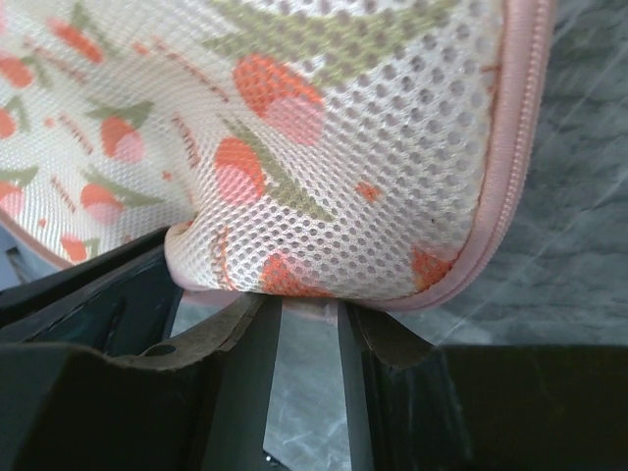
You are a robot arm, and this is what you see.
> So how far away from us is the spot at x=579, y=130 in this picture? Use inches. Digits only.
3.8
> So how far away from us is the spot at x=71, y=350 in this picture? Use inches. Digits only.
1.3
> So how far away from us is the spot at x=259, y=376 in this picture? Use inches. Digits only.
3.9
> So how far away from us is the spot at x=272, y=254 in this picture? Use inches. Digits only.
4.8
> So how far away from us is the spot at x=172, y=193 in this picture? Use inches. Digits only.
6.5
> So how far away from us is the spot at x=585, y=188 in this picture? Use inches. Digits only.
4.0
